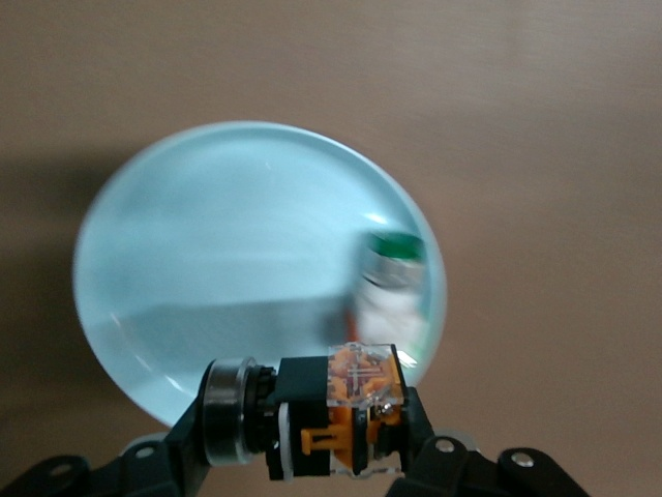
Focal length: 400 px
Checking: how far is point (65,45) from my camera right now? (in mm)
Approx. 174 millimeters.
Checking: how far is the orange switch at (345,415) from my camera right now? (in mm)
Approx. 121 millimeters.
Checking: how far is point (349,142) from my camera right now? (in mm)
Approx. 196 millimeters.
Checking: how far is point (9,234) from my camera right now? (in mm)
Approx. 202 millimeters.
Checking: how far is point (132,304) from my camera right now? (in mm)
Approx. 215 millimeters.
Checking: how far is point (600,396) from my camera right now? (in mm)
Approx. 262 millimeters.
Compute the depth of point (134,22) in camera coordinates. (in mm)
Approx. 172 millimeters.
